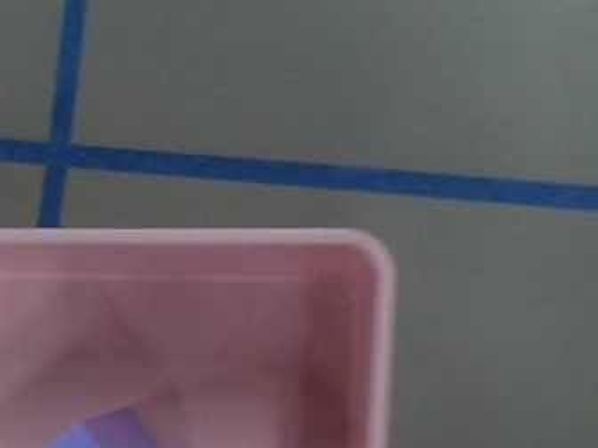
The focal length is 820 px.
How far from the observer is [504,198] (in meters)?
0.323

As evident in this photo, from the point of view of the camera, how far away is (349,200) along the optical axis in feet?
1.075

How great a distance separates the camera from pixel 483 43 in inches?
13.05

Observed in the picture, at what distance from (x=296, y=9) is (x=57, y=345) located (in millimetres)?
165

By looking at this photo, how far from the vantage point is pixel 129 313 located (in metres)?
0.312

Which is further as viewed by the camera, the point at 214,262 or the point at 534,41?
the point at 534,41

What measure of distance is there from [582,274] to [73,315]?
0.643 feet

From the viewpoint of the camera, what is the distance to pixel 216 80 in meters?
0.339

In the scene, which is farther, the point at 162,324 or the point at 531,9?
the point at 531,9

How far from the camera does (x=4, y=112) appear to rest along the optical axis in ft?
1.117

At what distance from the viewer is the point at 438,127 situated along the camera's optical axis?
33.0 centimetres

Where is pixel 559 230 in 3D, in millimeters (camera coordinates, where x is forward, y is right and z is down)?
(322, 99, 3)

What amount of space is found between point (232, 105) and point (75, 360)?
120 mm

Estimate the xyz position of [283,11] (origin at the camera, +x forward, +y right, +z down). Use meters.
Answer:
(0.339, -0.006, -0.086)

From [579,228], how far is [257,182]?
0.411ft

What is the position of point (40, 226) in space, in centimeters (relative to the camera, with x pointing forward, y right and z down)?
(33.1, -10.6, 0.1)

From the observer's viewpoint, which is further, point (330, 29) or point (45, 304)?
point (330, 29)

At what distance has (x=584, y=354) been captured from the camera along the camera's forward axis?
31.5 centimetres

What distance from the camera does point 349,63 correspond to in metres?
0.335

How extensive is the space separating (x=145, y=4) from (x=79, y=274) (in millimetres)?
117

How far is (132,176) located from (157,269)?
0.046 m
